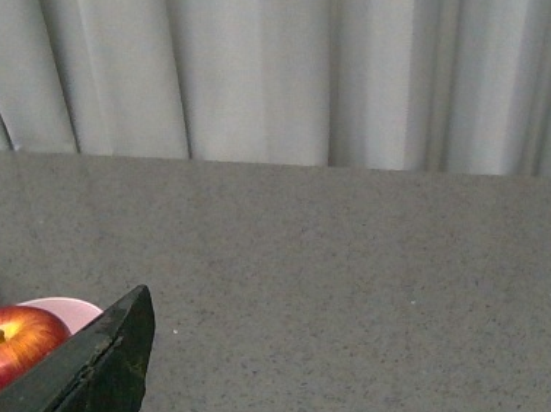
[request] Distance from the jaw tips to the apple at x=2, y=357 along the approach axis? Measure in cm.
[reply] 17.3 cm in the pointing direction.
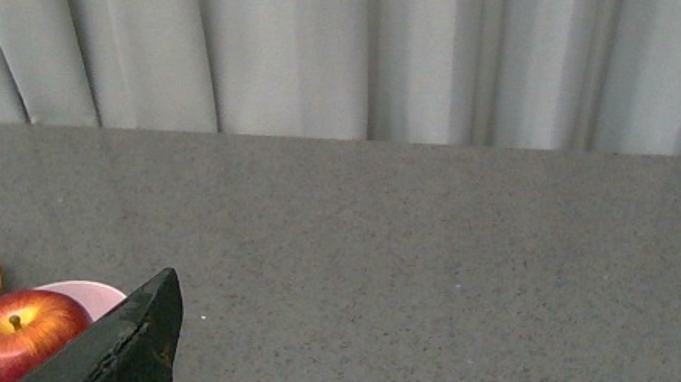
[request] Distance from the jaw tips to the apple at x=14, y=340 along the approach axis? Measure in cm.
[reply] 17.5 cm in the pointing direction.
